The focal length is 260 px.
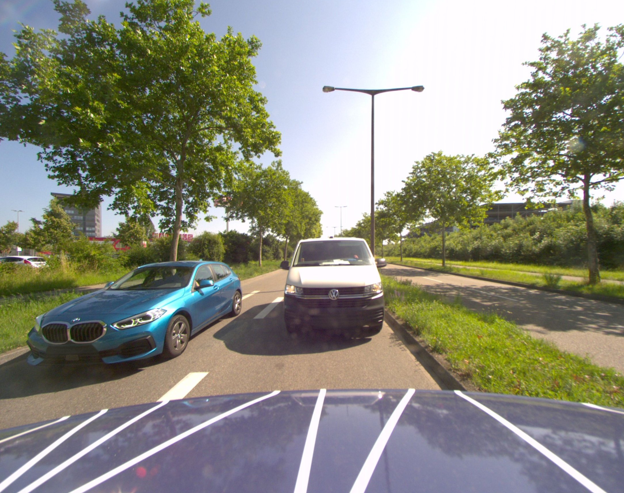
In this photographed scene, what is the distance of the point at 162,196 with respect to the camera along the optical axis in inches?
543

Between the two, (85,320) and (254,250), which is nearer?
(85,320)

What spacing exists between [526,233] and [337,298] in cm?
4046

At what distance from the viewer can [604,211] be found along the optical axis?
25978 millimetres

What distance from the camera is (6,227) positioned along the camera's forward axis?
33.5 m

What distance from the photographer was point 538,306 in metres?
8.09

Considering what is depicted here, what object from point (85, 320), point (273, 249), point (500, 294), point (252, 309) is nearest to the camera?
point (85, 320)

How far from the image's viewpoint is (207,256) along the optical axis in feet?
97.2

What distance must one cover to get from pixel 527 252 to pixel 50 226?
44.0 m

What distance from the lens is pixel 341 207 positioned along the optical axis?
158ft

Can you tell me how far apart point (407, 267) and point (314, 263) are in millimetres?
26555

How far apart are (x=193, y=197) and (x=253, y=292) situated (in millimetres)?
5530

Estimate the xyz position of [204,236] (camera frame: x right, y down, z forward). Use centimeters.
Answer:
(-1214, -110, 3037)

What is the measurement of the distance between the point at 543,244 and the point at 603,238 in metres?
5.50

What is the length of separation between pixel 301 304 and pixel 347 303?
2.53ft

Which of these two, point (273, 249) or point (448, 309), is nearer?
point (448, 309)

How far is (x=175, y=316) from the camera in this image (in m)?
4.10

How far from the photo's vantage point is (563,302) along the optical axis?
28.8ft

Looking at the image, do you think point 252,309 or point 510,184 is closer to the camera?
point 252,309

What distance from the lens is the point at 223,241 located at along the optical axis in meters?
34.6

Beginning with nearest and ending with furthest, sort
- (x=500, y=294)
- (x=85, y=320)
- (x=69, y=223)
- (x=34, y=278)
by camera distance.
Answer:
(x=85, y=320) < (x=500, y=294) < (x=34, y=278) < (x=69, y=223)

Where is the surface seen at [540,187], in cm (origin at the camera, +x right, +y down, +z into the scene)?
(1225, -313, 1364)

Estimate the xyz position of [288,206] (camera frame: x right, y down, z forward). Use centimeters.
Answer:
(-211, -370, 2502)
